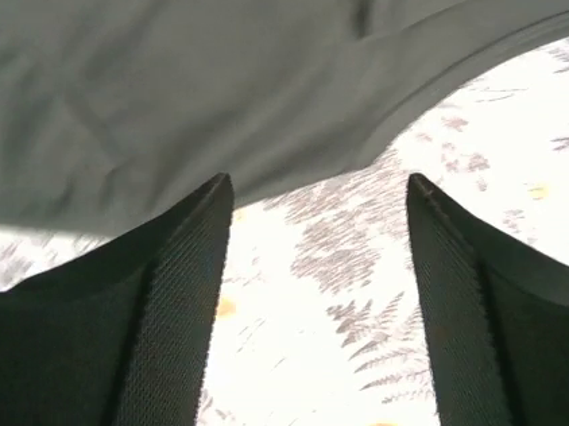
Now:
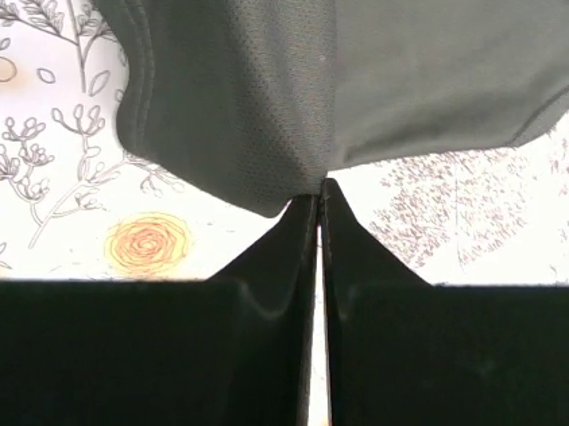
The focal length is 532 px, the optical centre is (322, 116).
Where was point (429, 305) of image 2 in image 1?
on the gripper
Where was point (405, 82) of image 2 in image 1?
[251, 146]
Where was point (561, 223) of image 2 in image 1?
[500, 215]
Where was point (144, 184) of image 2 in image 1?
hidden
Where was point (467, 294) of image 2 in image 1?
on the gripper
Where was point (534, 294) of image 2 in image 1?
on the gripper
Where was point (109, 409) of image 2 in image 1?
on the gripper
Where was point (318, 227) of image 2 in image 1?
on the gripper
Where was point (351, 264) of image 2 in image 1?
on the gripper
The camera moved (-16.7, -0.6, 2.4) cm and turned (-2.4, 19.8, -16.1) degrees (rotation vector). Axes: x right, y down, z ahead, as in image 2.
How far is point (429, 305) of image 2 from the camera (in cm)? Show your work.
Same point in image 1: it moves with the camera, so can't triangulate
Estimated depth ≈ 3.2 cm
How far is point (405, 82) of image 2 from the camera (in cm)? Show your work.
Same point in image 1: (251, 146)
Lens distortion: small
With the camera's turn undone = (251, 146) rotated by (2.4, -19.8, 16.1) degrees = (46, 75)
Parallax in x = 46 − 405 = -359 px
Pixels from centre = 46 − 322 = -276 px
Depth = (focal length × move right − pixels from centre × move ahead) ÷ parallax = (532 × (-16.7) − (-276) × 2.4) ÷ (-359) = (-8884.4 − (-662.4)) ÷ (-359) = -8222 ÷ (-359) = 22.9 cm
